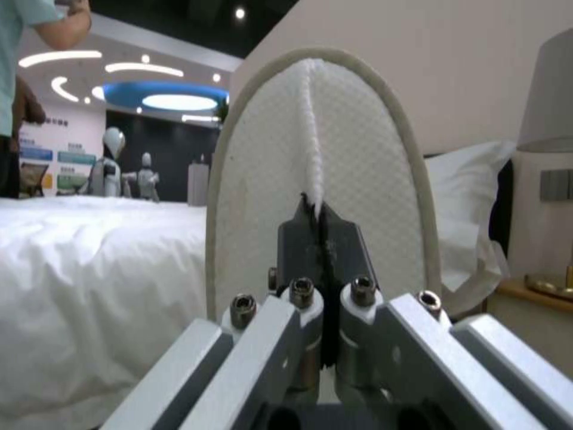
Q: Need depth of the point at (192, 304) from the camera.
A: ~0.54 metres
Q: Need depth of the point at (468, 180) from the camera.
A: ~1.25 metres
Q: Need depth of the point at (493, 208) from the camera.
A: ~1.26 metres
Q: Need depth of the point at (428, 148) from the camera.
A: ~1.59 metres
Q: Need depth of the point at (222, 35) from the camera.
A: ~5.50 metres
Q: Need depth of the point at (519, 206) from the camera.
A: ~1.25 metres
